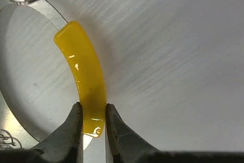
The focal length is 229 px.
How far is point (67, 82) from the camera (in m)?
0.155
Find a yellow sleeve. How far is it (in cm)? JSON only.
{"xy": [84, 66], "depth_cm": 13.2}
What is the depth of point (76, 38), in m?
0.127
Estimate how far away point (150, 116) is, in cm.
16.8
